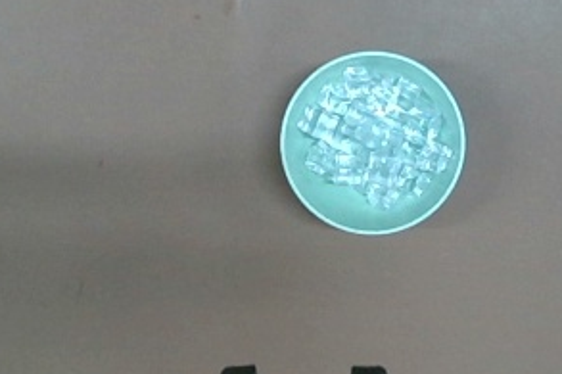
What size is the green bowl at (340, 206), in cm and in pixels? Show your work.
Real size: about 13.7 cm
Edge pixels: (281, 143), (465, 143)
Size in pixels = 465 - 281 = 184 px
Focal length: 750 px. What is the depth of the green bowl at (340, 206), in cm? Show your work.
Distance from the camera = focal length * real size / size in pixels = 750 * 13.7 / 184 = 55.8 cm
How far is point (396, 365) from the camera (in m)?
0.614
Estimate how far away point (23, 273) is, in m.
0.610
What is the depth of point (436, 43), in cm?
58.4
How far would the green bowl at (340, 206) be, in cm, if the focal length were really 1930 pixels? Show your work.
Distance from the camera = focal length * real size / size in pixels = 1930 * 13.7 / 184 = 143.7 cm
